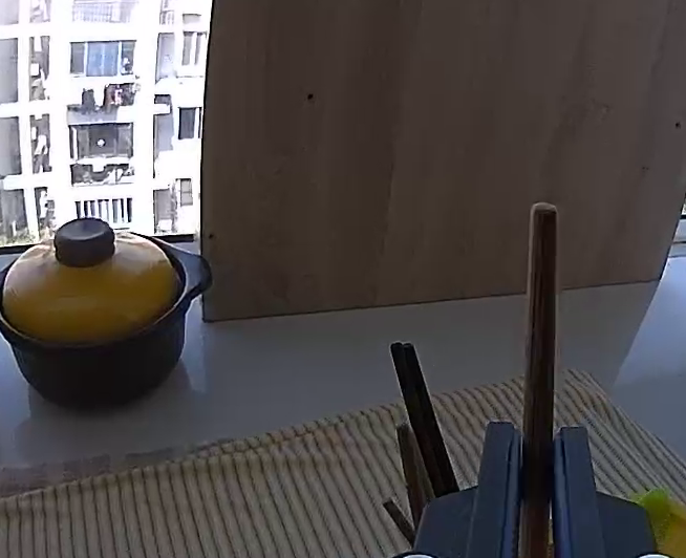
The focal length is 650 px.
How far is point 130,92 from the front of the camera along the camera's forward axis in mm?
578

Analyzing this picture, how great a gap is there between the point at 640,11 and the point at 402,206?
0.312 meters

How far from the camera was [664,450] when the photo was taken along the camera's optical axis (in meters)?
0.480

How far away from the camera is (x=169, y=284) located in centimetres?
49.6

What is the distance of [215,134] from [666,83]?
0.467 meters

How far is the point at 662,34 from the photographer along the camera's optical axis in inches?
22.88

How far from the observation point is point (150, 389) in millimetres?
501

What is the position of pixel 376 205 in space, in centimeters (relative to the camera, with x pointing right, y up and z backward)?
(2.9, 6.7, -59.0)

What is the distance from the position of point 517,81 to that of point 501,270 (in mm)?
204

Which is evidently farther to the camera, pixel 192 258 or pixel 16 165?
pixel 16 165

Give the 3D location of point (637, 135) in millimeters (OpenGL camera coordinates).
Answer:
(312, 159, -636)

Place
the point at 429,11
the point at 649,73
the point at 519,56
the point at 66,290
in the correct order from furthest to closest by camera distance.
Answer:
1. the point at 649,73
2. the point at 519,56
3. the point at 429,11
4. the point at 66,290

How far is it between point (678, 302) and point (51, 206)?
2.361 ft

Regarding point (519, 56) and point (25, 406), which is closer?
point (25, 406)

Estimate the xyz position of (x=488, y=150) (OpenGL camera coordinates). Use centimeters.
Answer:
(13.5, 12.3, -59.6)

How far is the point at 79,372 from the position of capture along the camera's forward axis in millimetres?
448

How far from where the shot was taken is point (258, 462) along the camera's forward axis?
443 mm

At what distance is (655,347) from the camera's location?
2.047 feet

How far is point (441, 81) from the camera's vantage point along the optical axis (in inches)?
21.59

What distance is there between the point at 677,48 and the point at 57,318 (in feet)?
2.104

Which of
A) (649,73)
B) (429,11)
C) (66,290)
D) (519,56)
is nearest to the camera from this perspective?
(66,290)

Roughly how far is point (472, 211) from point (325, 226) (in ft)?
0.487
